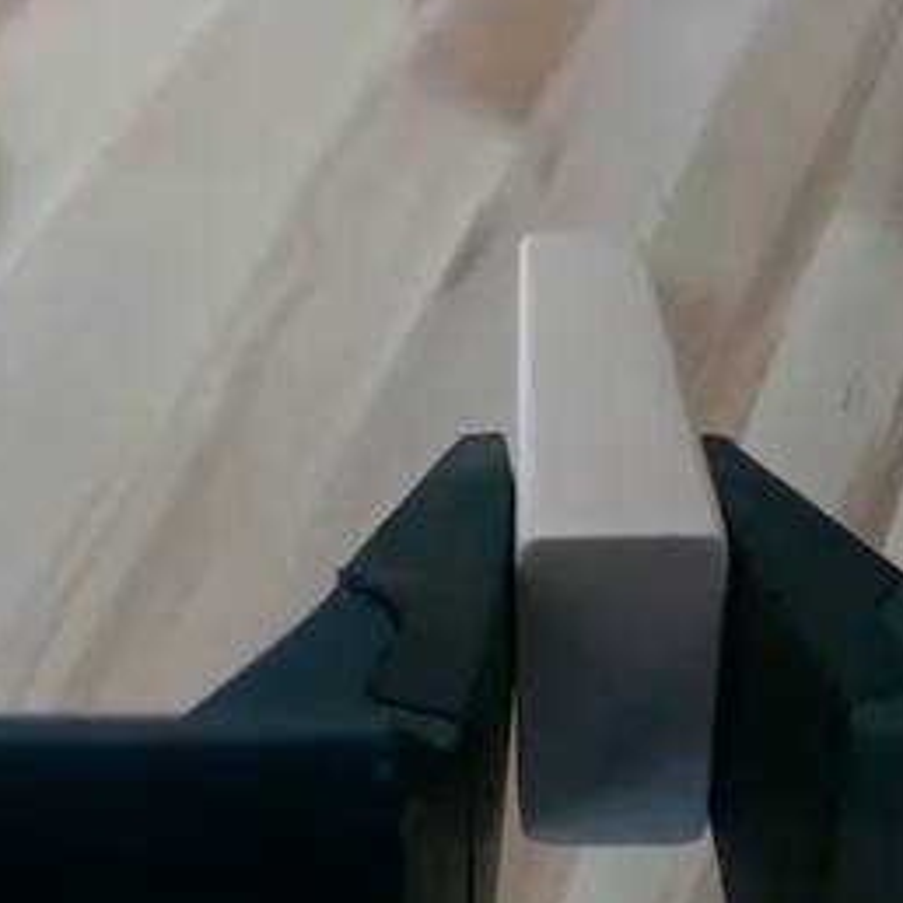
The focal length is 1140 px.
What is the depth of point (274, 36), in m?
0.317
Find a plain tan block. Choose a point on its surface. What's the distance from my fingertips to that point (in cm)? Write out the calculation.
Where the fingertips would meet: at (596, 499), depth ≈ 11.0 cm
Plain tan block: at (610, 519), depth ≈ 8.1 cm
Ahead = object depth - fingertip depth = 8.1 - 11.0 = -2.9 cm
Right of the fingertips ≈ -0.2 cm
Down from the fingertips ≈ -0.3 cm
Total distance = sqrt(ahead^2 + right^2 + down^2) = sqrt((-2.9)^2 + (-0.2)^2 + (-0.3)^2) = 2.9 cm
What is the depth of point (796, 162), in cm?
33.6
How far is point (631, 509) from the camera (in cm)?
8.2
